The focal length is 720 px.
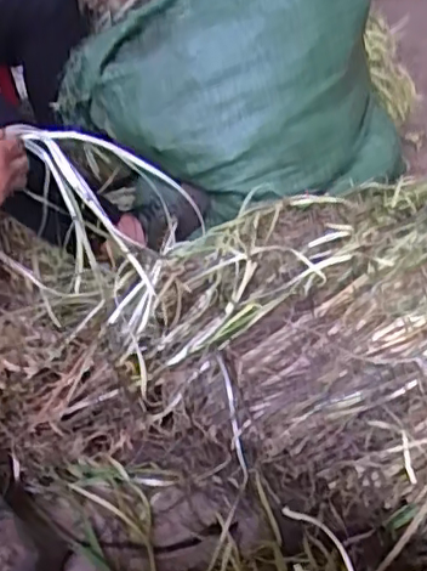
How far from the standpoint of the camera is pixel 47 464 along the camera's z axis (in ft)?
2.87

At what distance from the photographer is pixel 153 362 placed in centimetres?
92.5

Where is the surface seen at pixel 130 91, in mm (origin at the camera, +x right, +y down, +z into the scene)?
(-122, -283, 1079)

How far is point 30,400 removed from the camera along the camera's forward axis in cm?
92.9

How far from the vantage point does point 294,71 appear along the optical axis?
111.5 cm

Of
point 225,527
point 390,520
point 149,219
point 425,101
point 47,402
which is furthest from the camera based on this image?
point 425,101

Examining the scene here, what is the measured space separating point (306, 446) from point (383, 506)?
4.05 inches

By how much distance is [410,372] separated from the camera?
0.77 metres

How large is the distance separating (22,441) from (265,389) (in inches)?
12.34

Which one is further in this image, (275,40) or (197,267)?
(275,40)

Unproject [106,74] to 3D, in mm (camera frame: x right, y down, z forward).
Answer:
(-152, -297, 1042)

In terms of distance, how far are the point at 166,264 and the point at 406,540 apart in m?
0.41

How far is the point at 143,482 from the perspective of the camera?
86.6cm

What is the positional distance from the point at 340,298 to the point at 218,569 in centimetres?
35.0

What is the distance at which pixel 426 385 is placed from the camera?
748mm

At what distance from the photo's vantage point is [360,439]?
0.74 meters

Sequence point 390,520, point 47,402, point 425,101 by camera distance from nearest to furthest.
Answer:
point 390,520
point 47,402
point 425,101

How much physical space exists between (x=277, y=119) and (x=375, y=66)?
0.97 meters

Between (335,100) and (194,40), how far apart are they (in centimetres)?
24.6

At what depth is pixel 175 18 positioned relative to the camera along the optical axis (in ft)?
3.58

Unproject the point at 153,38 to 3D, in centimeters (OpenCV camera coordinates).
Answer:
(-8.6, -35.1, 105.2)

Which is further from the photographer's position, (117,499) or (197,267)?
(197,267)

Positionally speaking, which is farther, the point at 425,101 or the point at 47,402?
the point at 425,101
